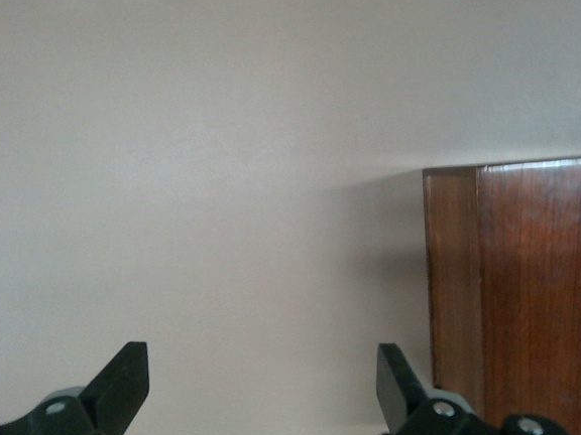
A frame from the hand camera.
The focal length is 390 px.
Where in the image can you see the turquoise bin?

I can't see the turquoise bin here.

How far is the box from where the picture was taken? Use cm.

38.2 cm

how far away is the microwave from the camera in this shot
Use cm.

I don't see the microwave anywhere in the frame.

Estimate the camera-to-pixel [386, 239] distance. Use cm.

59.8 cm

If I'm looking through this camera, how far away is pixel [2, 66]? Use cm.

62.3 cm

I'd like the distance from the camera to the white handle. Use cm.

This image doesn't seem to have a white handle in it.

